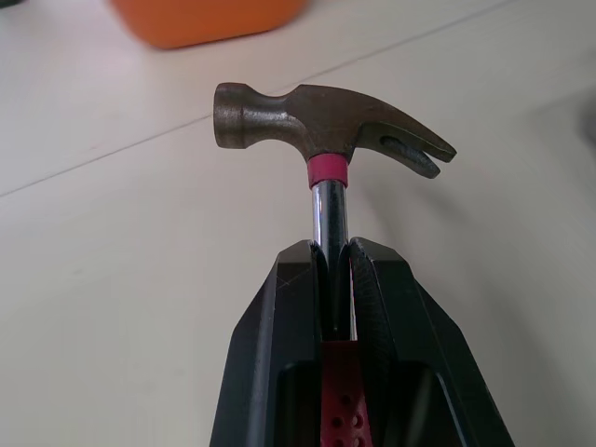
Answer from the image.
Depth to the hammer @ (329, 122), please. Give it in centimeters. Answer: 11.0
Please estimate how far pixel (331, 258) lies from pixel (367, 105). Give it in centimeters. Answer: 4.9
how much further is pixel (140, 139) than pixel (331, 208) from the cam
Give it in centimeters. Answer: 15.0
farther from camera: pixel (475, 15) or pixel (367, 105)? Answer: pixel (475, 15)
Looking at this photo, what's the depth of pixel (360, 270) (centimeters)? Answer: 8.3
I'm checking: pixel (351, 400) further than 3 cm from the camera? Answer: Yes.
